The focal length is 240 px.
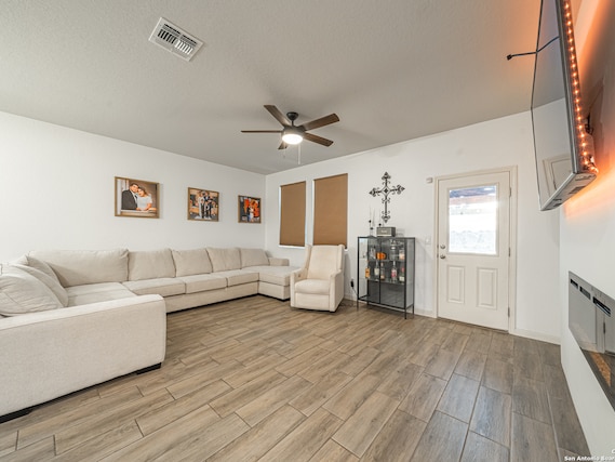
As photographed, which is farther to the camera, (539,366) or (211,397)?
(539,366)

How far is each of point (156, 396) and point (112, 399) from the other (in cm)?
30

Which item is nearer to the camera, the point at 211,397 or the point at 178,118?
the point at 211,397

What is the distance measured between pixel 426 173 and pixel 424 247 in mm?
1122

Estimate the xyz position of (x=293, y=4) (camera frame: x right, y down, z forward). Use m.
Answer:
(-0.09, -1.50, 1.57)

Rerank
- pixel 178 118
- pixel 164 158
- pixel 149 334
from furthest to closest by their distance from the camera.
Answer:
pixel 164 158 > pixel 178 118 > pixel 149 334

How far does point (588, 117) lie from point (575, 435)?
71.8 inches

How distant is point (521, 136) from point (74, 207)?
620cm

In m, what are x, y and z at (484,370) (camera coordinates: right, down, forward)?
(1.62, 1.27, 2.12)

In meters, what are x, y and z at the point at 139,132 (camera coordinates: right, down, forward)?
(-2.53, -1.49, 3.62)

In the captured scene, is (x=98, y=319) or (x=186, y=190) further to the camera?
(x=186, y=190)

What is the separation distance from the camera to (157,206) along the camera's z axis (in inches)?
172

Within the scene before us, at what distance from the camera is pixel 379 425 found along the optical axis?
1.51 metres

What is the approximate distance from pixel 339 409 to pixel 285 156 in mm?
4034

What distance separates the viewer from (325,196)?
4845mm

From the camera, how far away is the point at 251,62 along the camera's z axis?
2100mm

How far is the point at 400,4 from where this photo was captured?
1.55 meters

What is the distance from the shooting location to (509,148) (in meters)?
2.91

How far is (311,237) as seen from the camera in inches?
202

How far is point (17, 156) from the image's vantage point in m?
3.19

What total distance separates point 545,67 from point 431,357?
242cm

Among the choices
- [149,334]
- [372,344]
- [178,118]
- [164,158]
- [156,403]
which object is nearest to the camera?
[156,403]

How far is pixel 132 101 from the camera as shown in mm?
2763
